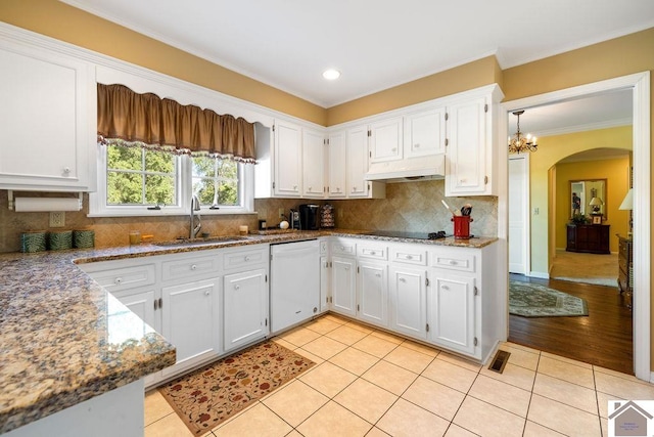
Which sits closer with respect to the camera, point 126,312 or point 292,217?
point 126,312

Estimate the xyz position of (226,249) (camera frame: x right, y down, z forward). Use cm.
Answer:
(-83, 25, 241)

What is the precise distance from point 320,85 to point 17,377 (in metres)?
3.37

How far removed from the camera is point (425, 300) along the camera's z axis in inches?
104

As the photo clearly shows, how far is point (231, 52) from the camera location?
8.64 ft

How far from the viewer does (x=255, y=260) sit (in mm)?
2633

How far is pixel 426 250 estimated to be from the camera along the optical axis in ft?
8.54

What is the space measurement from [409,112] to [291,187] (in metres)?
1.54

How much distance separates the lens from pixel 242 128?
3039mm

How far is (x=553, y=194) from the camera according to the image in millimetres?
5660

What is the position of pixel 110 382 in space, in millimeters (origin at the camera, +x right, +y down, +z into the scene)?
(-400, 303, 539)

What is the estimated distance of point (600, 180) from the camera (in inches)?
300

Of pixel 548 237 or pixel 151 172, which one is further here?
pixel 548 237

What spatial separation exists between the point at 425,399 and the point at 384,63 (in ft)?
9.41

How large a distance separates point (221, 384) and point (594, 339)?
340cm

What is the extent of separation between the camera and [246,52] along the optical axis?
8.64ft

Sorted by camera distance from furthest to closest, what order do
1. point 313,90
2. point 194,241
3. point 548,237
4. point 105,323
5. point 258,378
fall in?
point 548,237, point 313,90, point 194,241, point 258,378, point 105,323

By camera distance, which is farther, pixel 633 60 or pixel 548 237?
pixel 548 237

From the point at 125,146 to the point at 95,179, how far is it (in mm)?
396

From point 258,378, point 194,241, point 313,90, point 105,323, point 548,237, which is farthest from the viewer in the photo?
point 548,237

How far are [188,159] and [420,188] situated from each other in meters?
2.48

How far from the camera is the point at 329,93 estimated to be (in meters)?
3.55

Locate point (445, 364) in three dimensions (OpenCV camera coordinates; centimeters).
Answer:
(97, 120, 240)
